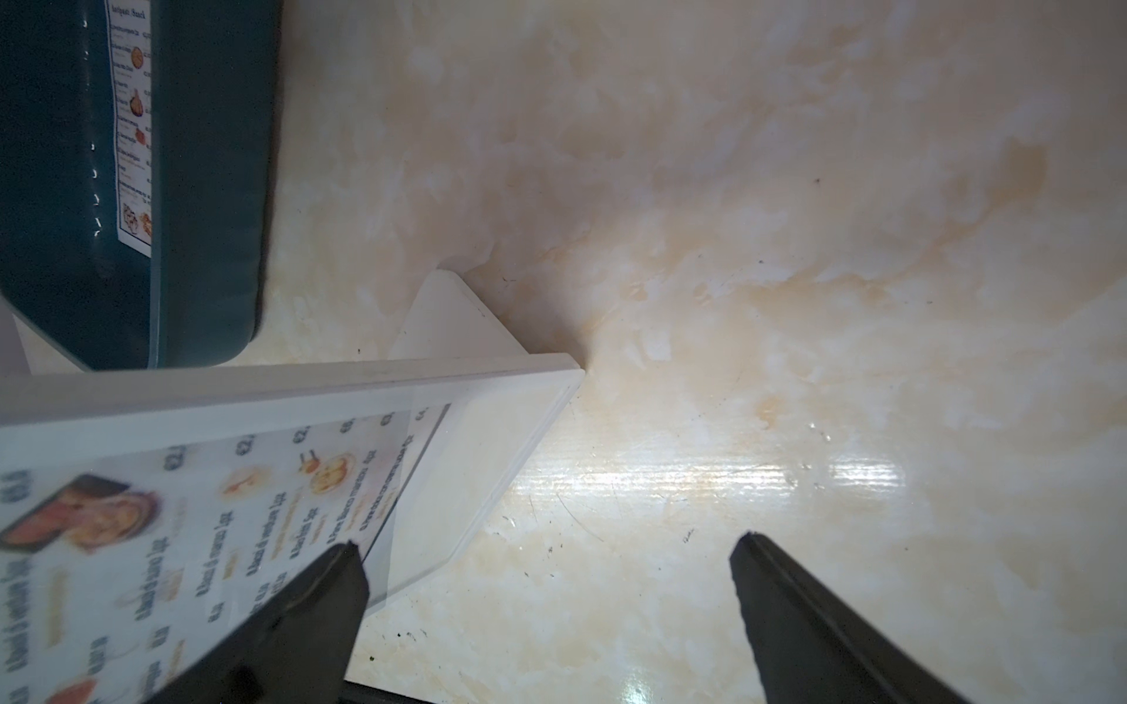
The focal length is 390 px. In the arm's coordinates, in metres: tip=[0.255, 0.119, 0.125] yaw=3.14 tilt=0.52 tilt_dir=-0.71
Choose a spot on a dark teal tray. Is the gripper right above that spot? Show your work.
Dark teal tray: pixel (127, 311)
Going straight down, the gripper lands at: (646, 414)
Error right in the picture ≈ -0.440 m
Error up in the picture ≈ 0.038 m
Picture right, in the arm's axes = (cos(yaw), sin(yaw)) = (cos(3.14), sin(3.14)) = (-1.000, 0.002)
Picture up, in the arm's axes = (-sin(yaw), cos(yaw)) = (-0.002, -1.000)
Move = error right · picture right + error up · picture up = -0.440 · (-1.000, 0.002) + 0.038 · (-0.002, -1.000) = (0.440, -0.039) m
Target = tip + move = (0.255, 0.119) + (0.440, -0.039) = (0.695, 0.080) m
Length of the move = √(0.440² + (-0.039)²) = 0.442 m
Lined up (within 0.02 m)? 0.442 ≥ 0.02, so no
